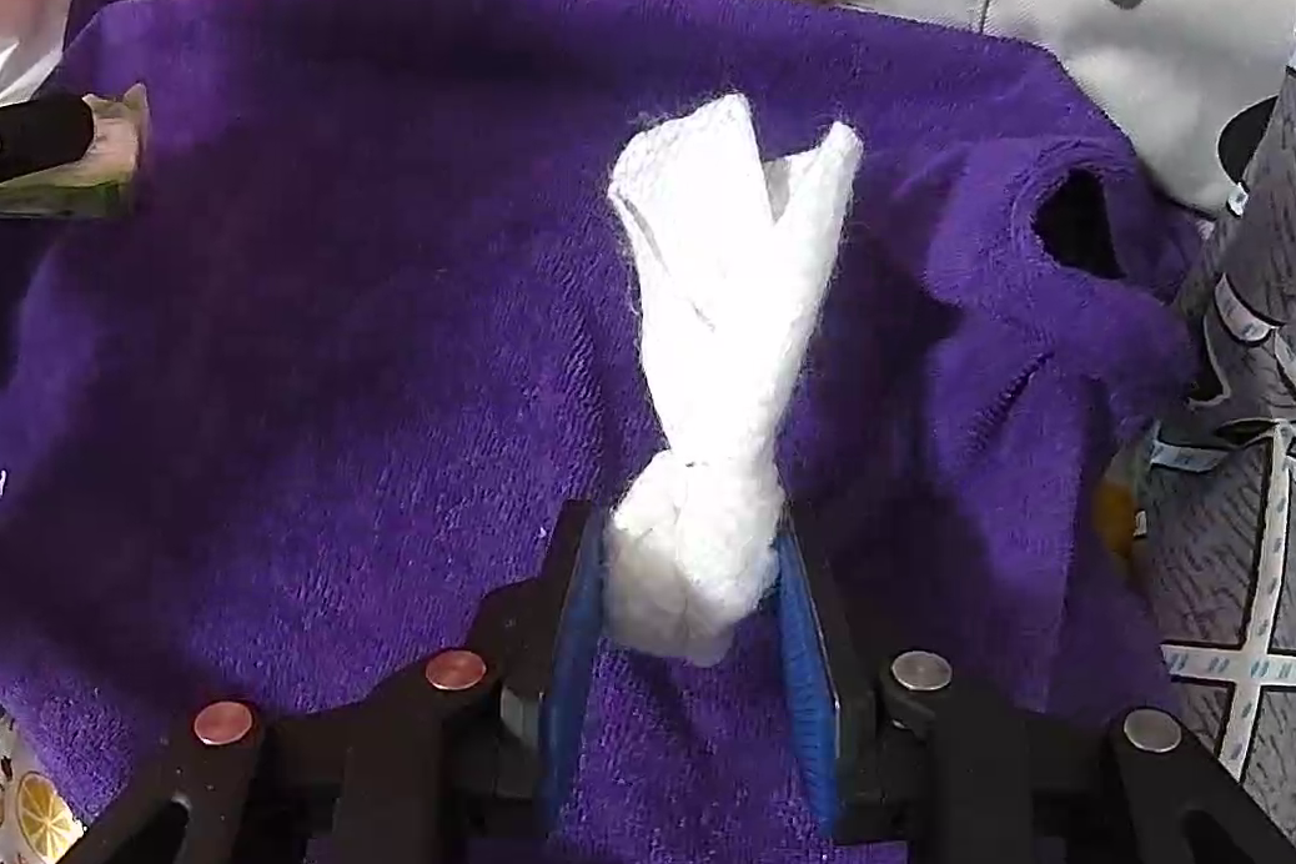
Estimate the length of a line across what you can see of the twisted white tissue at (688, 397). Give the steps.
Actual size ≈ 8.9 cm
Opposite edges: (637, 648), (748, 105)
Apparent size = √((748 − 637)² + (648 − 105)²) = 554 px
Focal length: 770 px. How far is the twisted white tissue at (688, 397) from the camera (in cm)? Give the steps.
Distance from the camera = focal length × actual size ÷ apparent size = 770 × 8.9 ÷ 554 = 12.4 cm
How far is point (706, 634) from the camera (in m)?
0.112
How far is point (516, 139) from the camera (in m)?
0.194
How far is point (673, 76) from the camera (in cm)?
18.4
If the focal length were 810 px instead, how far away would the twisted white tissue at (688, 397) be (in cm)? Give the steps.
Distance from the camera = focal length × actual size ÷ apparent size = 810 × 8.9 ÷ 554 = 13.0 cm
